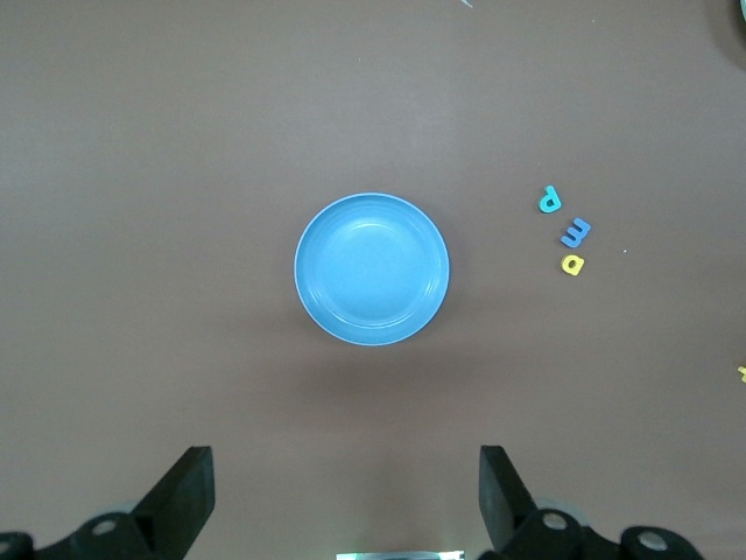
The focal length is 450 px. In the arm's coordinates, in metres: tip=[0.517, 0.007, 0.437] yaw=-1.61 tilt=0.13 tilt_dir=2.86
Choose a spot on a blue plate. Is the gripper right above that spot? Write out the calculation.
Blue plate: pixel (371, 256)
Spot straight below the gripper: (378, 260)
Gap right in the image ≈ -0.009 m
Gap up in the image ≈ 0.006 m
Image right, in the arm's axes = (cos(yaw), sin(yaw)) = (cos(-1.61), sin(-1.61)) = (-0.039, -0.999)
Image up, in the arm's axes = (-sin(yaw), cos(yaw)) = (0.999, -0.039)
Move = gap right × image right + gap up × image up = -0.009 × (-0.039, -0.999) + 0.006 × (0.999, -0.039) = (0.006, 0.009) m
Target = tip + move = (0.517, 0.007) + (0.006, 0.009) = (0.523, 0.016) m
Distance to move = √(0.006² + 0.009²) = 0.011 m
Lined up (within 0.02 m)? 0.011 < 0.02, so yes
